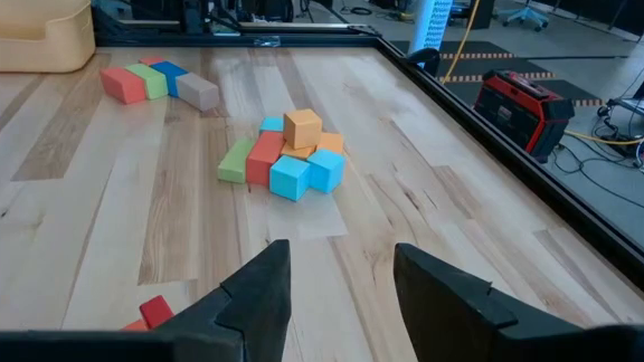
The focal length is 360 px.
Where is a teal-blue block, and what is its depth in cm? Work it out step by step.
Pixel: (289, 170)
Edge pixels: (283, 195), (295, 158)
Size in the image = √((295 − 283)² + (195 − 158)²) = 39 px
True size ≈ 3.8 cm
Distance from the camera = focal length × true size ÷ size in the image = 360 × 3.8 ÷ 39 = 35.1 cm
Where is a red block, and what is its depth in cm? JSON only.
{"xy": [264, 154], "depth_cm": 36.2}
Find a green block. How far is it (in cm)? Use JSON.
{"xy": [154, 78], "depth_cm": 49.6}
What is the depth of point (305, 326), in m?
0.254
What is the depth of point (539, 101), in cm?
183.2
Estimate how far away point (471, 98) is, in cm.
265.2
